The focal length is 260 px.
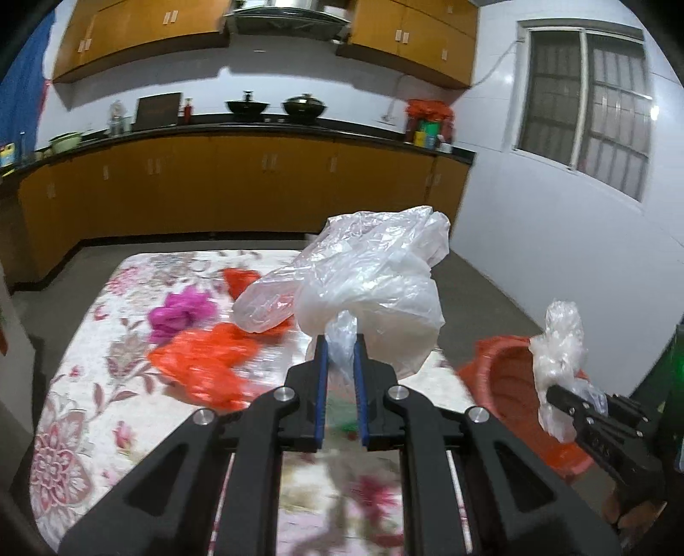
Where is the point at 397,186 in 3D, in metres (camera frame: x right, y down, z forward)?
(0.414, -0.673, 1.783)

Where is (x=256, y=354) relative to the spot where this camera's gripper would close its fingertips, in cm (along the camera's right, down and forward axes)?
(-8.3, 4.0, 11.4)

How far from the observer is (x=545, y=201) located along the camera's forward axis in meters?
1.230

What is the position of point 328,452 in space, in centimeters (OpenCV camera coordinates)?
(-1.2, 16.5, 21.2)

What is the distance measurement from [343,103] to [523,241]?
174.6 centimetres

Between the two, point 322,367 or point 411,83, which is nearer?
point 322,367

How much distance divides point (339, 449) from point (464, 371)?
9.90 inches

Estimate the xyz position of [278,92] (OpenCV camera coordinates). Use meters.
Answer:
(-0.484, -1.471, 1.644)

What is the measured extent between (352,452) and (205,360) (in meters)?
0.166

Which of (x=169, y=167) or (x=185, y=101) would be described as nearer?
(x=169, y=167)

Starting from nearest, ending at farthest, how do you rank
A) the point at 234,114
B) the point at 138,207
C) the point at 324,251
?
the point at 324,251 → the point at 138,207 → the point at 234,114

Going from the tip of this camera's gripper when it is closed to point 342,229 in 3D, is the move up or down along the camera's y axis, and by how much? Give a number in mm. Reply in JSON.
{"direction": "up", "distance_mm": 64}

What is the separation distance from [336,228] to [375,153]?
5.523 ft

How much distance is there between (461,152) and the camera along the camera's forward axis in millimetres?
1885

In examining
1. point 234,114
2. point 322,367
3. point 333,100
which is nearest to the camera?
point 322,367

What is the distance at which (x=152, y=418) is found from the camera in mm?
192

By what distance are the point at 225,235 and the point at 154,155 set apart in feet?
2.511

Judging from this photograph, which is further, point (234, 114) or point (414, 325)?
point (234, 114)

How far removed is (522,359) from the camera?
393 mm

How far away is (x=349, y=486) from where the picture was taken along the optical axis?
0.600 feet

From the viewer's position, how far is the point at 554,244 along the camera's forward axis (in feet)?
3.944

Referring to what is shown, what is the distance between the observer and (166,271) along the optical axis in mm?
409

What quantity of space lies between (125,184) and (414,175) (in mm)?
2025

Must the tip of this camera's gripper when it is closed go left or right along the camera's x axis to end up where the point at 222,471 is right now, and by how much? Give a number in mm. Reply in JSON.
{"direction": "left", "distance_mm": 33}

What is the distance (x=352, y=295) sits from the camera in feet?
0.397

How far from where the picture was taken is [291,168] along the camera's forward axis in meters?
1.522

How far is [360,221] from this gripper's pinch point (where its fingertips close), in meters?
0.073
